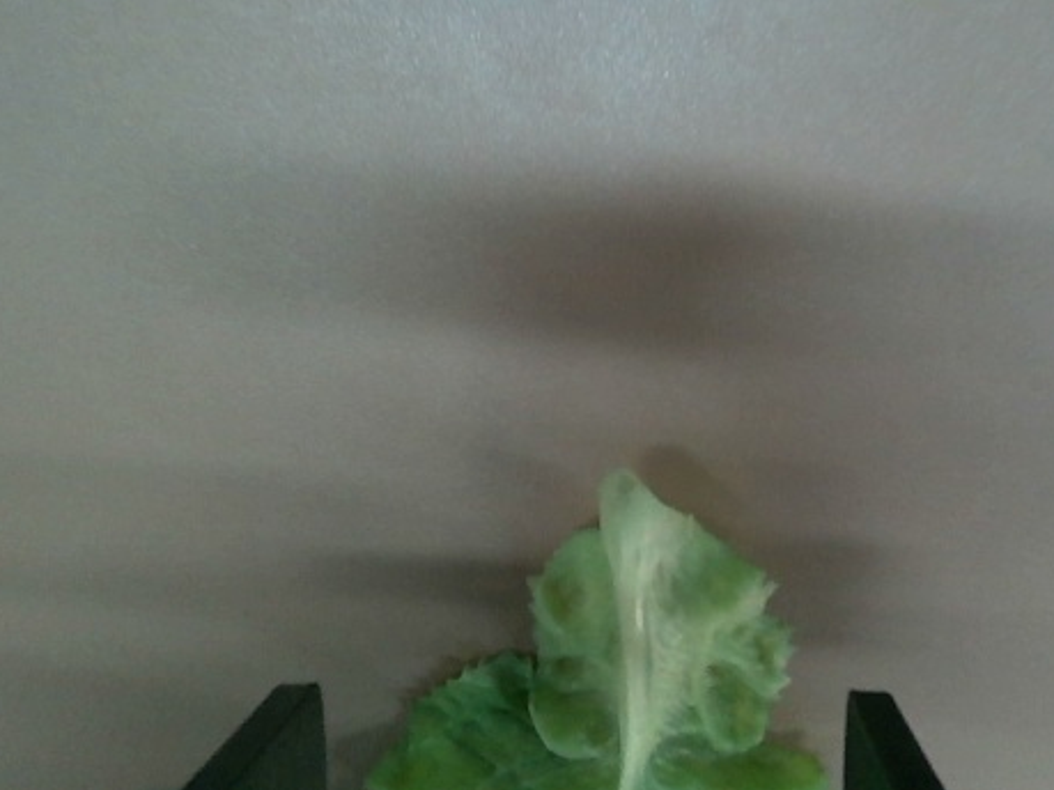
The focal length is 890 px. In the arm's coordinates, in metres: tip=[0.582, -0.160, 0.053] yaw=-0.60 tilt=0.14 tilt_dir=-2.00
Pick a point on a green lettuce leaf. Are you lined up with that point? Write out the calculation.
Green lettuce leaf: pixel (625, 775)
Going straight down, the gripper lands at: (597, 613)
Gap right in the image ~ 0.006 m
Gap up in the image ~ -0.038 m
Image right, in the arm's axes = (cos(yaw), sin(yaw)) = (cos(-0.60), sin(-0.60)) = (0.825, -0.565)
Image up, in the arm's axes = (-sin(yaw), cos(yaw)) = (0.565, 0.825)
Move = gap right * image right + gap up * image up = 0.006 * (0.825, -0.565) + (-0.038) * (0.565, 0.825) = (-0.017, -0.035) m
New position = tip + move = (0.582, -0.160) + (-0.017, -0.035) = (0.565, -0.195) m
Length of the move = sqrt((-0.017)**2 + (-0.035)**2) = 0.039 m
Lined up (within 0.02 m)? 0.039 >= 0.02, so no
